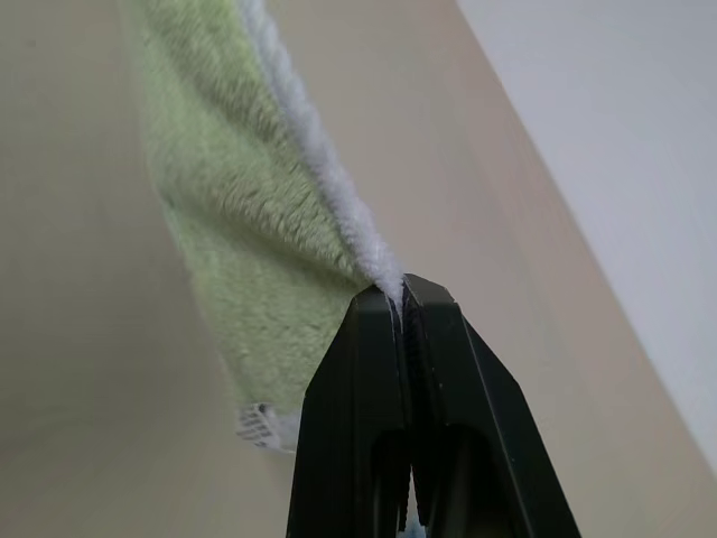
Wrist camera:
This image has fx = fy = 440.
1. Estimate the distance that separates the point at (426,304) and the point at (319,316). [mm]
34 mm.
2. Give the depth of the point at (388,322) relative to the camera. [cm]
7.5 cm.
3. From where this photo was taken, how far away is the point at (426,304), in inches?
3.0 in.
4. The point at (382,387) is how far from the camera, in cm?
6.4 cm.
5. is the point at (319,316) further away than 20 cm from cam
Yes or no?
No.
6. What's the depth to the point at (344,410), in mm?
63 mm.
